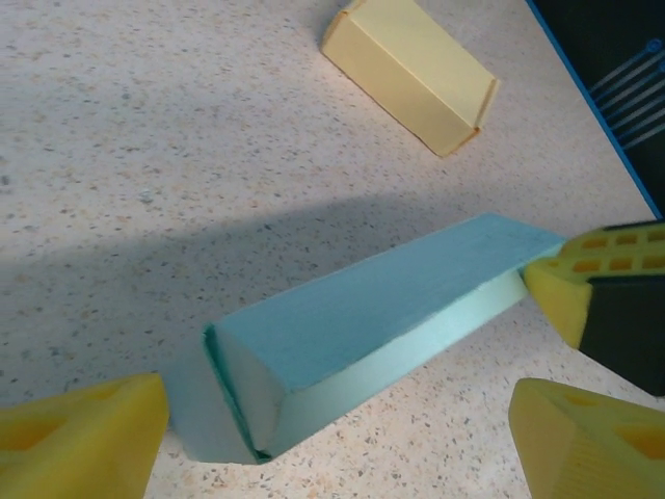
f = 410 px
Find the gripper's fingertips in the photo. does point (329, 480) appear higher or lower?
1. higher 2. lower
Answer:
2. lower
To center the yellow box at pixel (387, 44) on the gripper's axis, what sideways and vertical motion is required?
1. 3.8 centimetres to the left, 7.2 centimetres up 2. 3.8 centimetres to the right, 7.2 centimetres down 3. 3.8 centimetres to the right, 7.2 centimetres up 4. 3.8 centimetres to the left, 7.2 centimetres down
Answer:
3. 3.8 centimetres to the right, 7.2 centimetres up
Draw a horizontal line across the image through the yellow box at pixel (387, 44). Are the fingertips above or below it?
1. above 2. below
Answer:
2. below
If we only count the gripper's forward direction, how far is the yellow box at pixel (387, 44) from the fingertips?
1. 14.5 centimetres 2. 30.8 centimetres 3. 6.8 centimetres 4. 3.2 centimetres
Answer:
2. 30.8 centimetres
